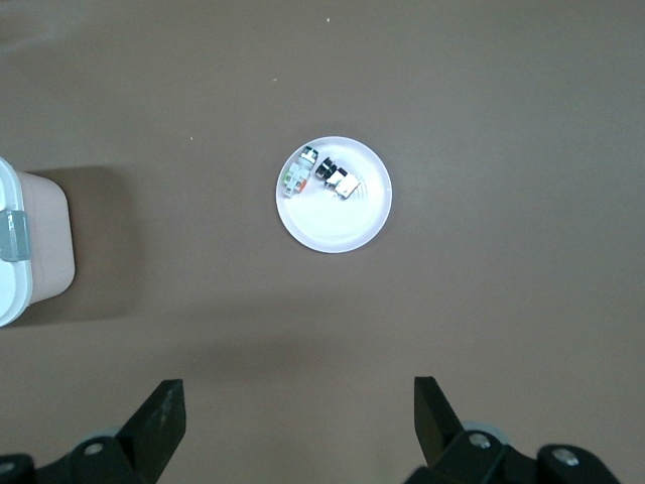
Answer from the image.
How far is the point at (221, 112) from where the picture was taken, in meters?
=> about 0.637 m
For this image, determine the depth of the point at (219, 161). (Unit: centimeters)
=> about 64.0 cm
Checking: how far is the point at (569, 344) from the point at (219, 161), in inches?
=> about 25.6 in
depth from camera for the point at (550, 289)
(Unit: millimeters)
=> about 633 mm
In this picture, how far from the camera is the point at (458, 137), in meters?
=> about 0.627 m
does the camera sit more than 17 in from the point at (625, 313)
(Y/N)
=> Y
